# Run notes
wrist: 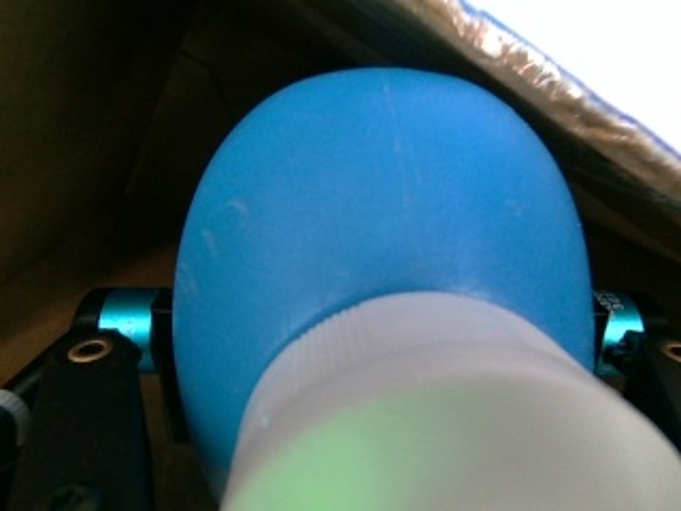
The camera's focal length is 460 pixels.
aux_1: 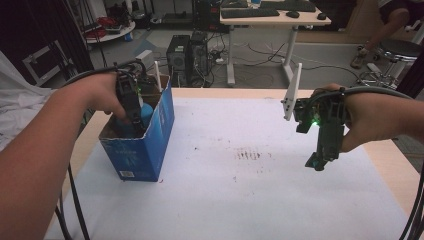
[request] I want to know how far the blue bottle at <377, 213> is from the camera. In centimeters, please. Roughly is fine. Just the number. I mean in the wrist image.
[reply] 7
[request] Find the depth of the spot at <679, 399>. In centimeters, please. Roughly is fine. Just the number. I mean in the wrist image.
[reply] 8
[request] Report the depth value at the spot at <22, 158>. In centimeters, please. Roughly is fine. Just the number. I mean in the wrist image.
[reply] 9
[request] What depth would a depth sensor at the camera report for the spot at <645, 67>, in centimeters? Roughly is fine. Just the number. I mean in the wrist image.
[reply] 22
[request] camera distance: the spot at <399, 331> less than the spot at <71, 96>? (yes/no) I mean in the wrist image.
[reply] Yes.
